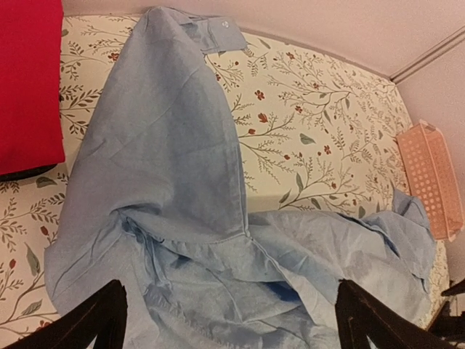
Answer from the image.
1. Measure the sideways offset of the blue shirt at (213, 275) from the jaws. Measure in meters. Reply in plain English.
Measured sideways from the fingers, the position of the blue shirt at (213, 275) is 0.017 meters left.
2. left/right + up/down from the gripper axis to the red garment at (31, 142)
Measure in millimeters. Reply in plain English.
To line the gripper up with the red garment at (31, 142) in its own frame, it should move 164 millimeters left and 41 millimeters up.
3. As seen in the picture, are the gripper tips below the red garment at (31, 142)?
Yes.
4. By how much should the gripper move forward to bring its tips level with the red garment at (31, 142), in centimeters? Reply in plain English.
Along the gripper's pointing direction, the red garment at (31, 142) lies ahead of the fingertips by 9.0 centimeters.
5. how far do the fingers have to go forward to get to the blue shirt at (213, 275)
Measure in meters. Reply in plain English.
Looking down the gripper's axis, the fingertips are behind the blue shirt at (213, 275) by 0.098 meters.
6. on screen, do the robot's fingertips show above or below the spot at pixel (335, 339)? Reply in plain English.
In the image, the robot's fingertips are above the spot at pixel (335, 339).
